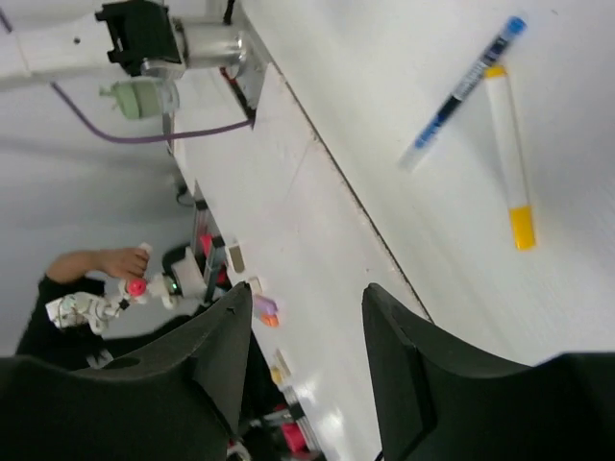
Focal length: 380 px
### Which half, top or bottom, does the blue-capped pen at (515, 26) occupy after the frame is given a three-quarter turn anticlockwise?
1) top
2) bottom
2

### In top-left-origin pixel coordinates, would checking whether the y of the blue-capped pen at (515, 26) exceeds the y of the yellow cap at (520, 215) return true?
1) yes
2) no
2

